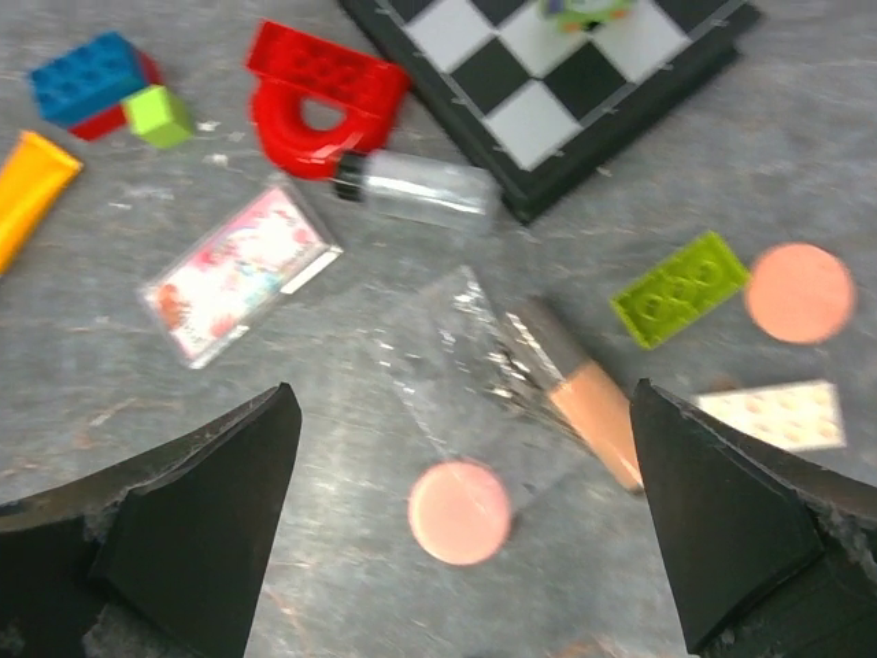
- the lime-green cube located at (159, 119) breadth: 0.04 m
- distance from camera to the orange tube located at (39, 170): 0.38 m
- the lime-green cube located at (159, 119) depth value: 0.36 m
